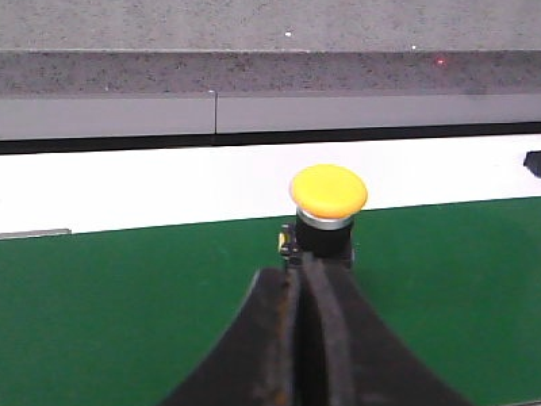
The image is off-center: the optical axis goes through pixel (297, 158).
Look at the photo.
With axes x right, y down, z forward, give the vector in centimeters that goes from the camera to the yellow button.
1.5, 1.7, 33.4
